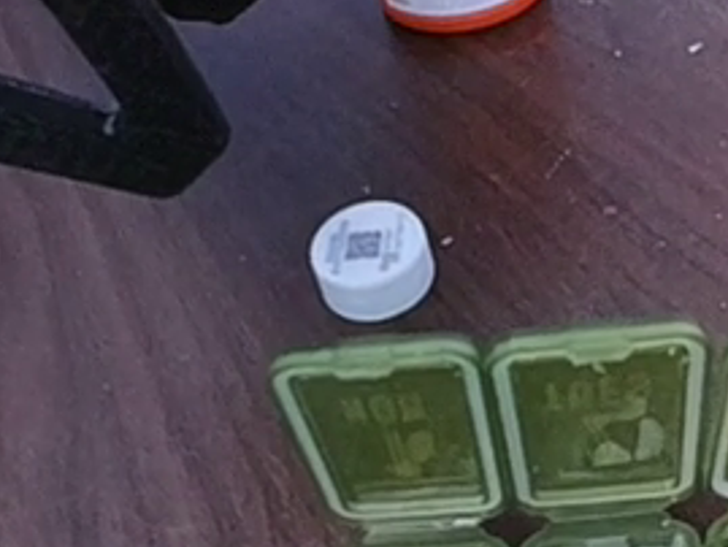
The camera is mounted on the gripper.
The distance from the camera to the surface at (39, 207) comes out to 25.9 centimeters.
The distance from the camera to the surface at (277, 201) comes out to 23.3 centimeters.
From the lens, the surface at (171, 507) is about 18.0 centimeters away.
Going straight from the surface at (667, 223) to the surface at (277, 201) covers 9.6 centimeters.
